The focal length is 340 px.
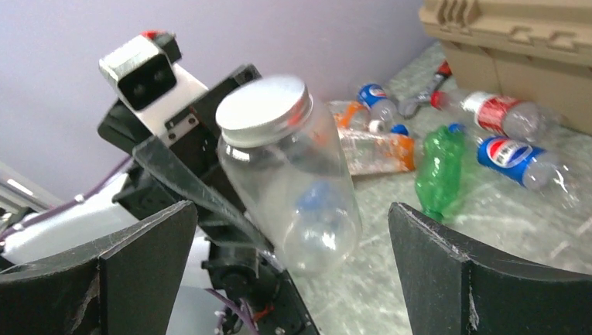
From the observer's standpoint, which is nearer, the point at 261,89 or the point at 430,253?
the point at 430,253

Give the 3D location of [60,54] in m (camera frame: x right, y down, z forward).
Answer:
(-0.395, -0.190, 0.569)

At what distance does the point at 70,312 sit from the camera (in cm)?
7.3

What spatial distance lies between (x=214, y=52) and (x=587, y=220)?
2.081 feet

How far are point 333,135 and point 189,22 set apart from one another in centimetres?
53.1

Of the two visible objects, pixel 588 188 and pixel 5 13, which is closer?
pixel 588 188

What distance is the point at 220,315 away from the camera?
0.596 metres

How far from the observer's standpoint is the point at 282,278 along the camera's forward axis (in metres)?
0.575

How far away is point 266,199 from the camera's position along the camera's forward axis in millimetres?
187

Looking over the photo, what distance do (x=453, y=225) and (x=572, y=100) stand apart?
0.221 metres

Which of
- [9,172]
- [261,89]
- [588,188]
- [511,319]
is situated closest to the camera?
[511,319]

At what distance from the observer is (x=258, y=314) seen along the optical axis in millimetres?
547

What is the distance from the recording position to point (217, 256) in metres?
0.481

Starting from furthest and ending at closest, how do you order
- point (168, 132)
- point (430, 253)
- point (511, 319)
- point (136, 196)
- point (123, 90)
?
point (136, 196)
point (168, 132)
point (123, 90)
point (430, 253)
point (511, 319)

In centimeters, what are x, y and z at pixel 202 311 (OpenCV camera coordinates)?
(-17.7, 27.1, 63.6)

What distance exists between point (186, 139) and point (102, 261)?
0.196 meters

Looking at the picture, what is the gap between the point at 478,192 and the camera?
19.12 inches

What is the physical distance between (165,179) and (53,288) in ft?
0.587

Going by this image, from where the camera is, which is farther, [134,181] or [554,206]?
[554,206]

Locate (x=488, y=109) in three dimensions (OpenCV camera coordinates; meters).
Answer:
(0.288, -0.087, 0.491)

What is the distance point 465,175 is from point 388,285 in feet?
0.688

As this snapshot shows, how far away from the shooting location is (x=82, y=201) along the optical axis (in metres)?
0.409

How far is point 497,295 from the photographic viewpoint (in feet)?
0.211
